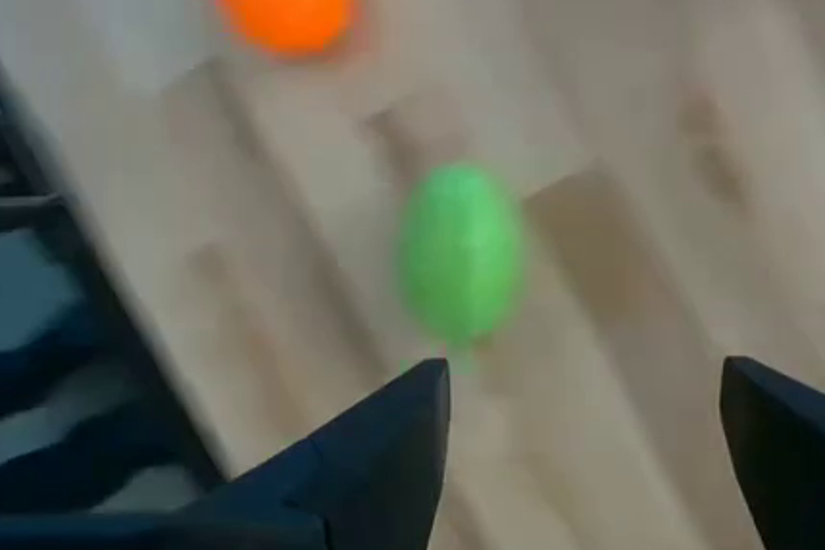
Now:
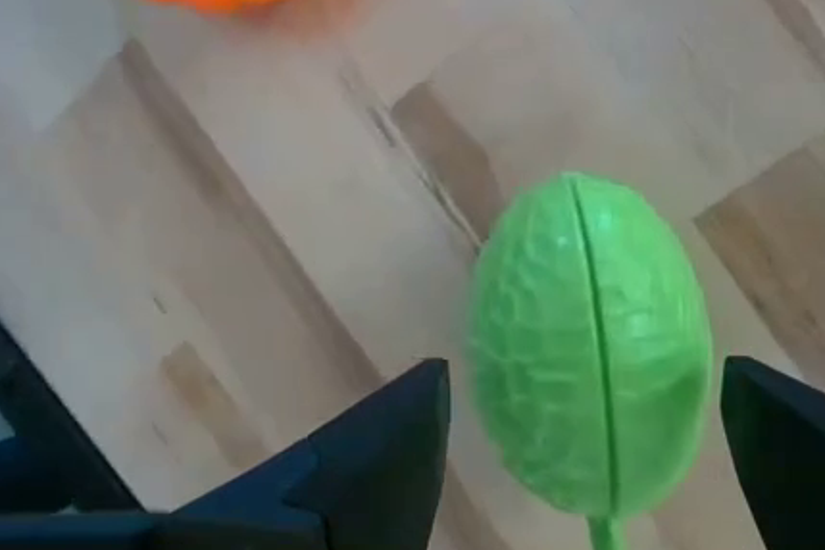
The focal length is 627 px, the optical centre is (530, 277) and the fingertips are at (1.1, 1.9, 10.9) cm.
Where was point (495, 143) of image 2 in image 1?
[423, 147]
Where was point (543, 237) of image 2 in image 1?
[440, 193]
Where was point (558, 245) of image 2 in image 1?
[447, 197]
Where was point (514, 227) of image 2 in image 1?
[428, 185]
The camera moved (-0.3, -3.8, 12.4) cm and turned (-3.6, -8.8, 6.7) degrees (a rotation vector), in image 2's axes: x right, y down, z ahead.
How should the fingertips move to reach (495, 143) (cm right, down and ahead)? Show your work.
Same point in image 1: (423, 147)
Lens distortion: small, but the shift is too small to rely on once the turn is undone
Depth ≈ 14.4 cm
Right of the camera = (x - centre x) * depth / focal length = (495 - 530) * 14.4 / 627 = -0.8 cm
Down from the camera = (y - centre y) * depth / focal length = (143 - 277) * 14.4 / 627 = -3.1 cm
From the fingertips = (right, down, depth) - fingertips = (-0.8, -3.1, 14.4) - (1.1, 1.9, 10.9) = (-1.9, -5.0, 3.5) cm
If I closed now, would that point be between the fingertips? no
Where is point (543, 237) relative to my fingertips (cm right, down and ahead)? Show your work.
Same point in image 1: (440, 193)
Lens distortion: small
Corrected for the turn = (440, 193) rotated by (3.6, 8.8, -6.7) degrees = (525, 159)
Disparity in y = 159 - 237 = -78 px
Pixels from centre = 159 - 277 = -118 px
Depth = (focal length * move down - pixels from centre * move ahead) / disparity = (627 * (-3.8) - (-118) * 12.4) / (-78) = (-2382.6 - (-1463.2)) / (-78) = -919.4 / (-78) = 11.8 cm
Right of the camera = (x - centre x) * depth / focal length = (543 - 530) * 11.8 / 627 = 0.2 cm
Down from the camera = (y - centre y) * depth / focal length = (237 - 277) * 11.8 / 627 = -0.8 cm
From the fingertips = (right, down, depth) - fingertips = (0.2, -0.8, 11.8) - (1.1, 1.9, 10.9) = (-0.9, -2.7, 0.9) cm
If I closed now, would that point be between the fingertips? no
